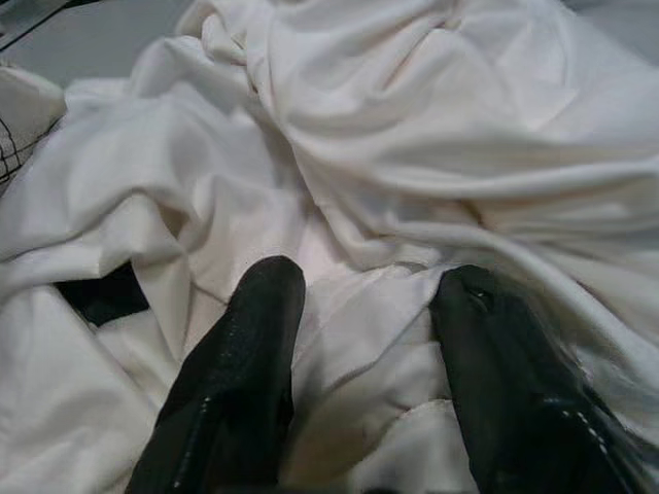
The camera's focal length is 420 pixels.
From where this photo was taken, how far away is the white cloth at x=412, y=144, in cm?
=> 10.2 centimeters
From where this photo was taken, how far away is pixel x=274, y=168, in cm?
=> 14.5 centimeters
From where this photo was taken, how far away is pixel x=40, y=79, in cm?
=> 19.0 centimeters
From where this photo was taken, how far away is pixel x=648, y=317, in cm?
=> 8.6 centimeters
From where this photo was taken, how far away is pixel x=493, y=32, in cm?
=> 11.7 centimeters
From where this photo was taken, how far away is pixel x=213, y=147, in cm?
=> 14.6 centimeters
